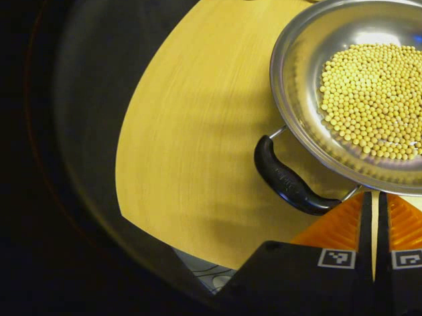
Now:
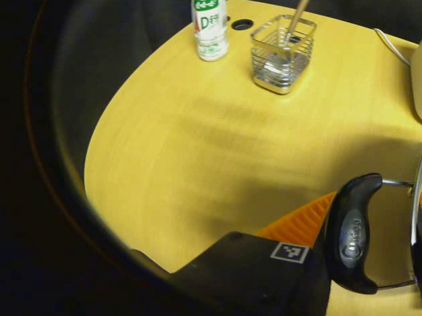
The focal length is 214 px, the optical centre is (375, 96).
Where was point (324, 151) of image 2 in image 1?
hidden
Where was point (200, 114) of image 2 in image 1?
[270, 29]
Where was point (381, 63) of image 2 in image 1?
out of view
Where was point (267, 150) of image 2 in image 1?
hidden
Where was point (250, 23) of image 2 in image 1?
out of view
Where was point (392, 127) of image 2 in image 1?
out of view
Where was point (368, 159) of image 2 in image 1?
out of view
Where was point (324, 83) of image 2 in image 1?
out of view
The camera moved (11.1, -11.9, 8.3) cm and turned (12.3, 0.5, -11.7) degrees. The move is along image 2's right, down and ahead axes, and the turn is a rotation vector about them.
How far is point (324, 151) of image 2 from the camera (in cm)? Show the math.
Same point in image 1: hidden, so can't triangulate
Depth by eye ~ 28.0 cm
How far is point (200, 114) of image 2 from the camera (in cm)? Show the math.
Same point in image 1: (270, 29)
Lens distortion: too large to triangulate
Depth by eye ~ 24.1 cm
